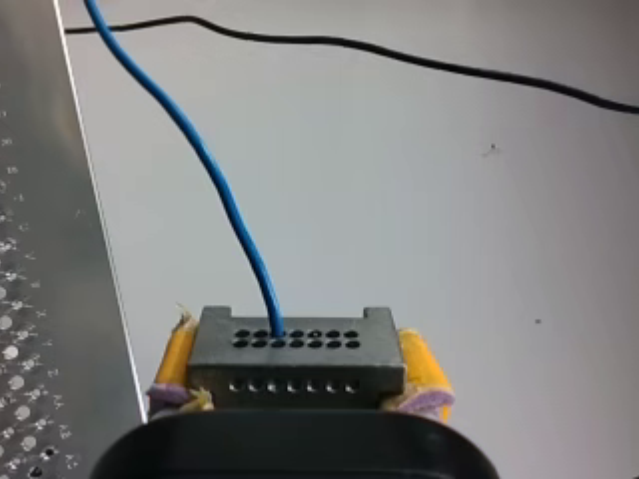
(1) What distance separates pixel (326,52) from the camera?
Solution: 128.8 centimetres from the camera.
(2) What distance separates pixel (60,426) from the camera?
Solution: 38.7 centimetres from the camera.
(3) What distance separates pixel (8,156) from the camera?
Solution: 40.3 centimetres from the camera.
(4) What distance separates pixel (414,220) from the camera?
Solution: 129.0 centimetres from the camera.
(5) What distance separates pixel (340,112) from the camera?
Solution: 127.1 centimetres from the camera.
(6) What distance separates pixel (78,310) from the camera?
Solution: 40.3 centimetres from the camera.
